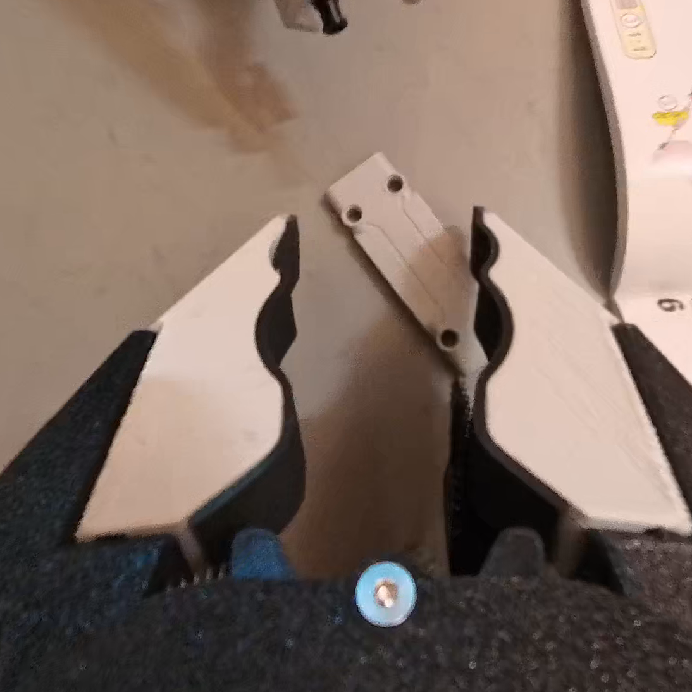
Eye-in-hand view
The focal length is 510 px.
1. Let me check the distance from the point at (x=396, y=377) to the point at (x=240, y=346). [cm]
7.8 centimeters
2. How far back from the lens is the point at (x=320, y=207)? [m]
0.164 meters
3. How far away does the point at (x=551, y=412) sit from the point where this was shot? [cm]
7.6 centimeters
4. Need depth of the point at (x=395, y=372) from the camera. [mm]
160 millimeters
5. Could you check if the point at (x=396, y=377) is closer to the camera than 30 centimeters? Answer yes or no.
Yes
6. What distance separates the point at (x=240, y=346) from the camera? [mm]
90 millimeters
